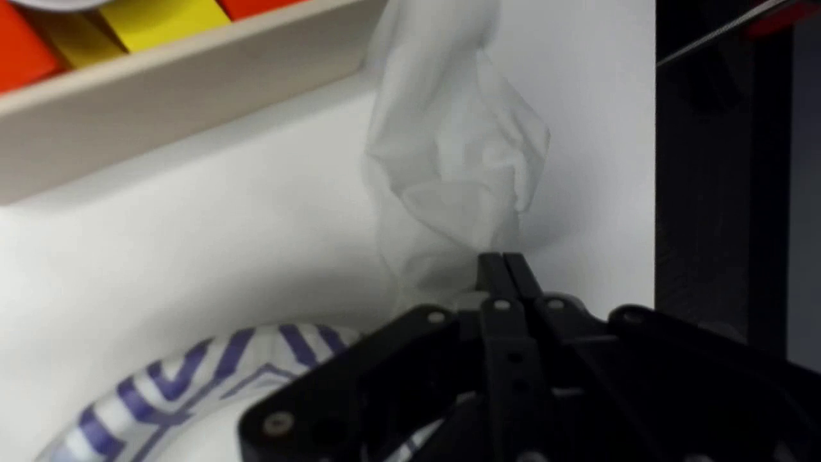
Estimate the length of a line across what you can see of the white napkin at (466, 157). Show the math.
Real size ≈ 7.3 cm
Edges: (363, 157), (546, 157)
Size in pixels = 546 - 363 = 183 px
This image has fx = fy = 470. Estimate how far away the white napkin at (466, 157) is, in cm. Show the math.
Depth = focal length · real size / size in pixels = 470 · 7.3 / 183 = 18.7 cm
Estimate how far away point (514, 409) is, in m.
0.081
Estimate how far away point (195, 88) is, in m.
0.133
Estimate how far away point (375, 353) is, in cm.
10.6
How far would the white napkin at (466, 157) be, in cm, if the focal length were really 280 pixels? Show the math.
Depth = focal length · real size / size in pixels = 280 · 7.3 / 183 = 11.2 cm
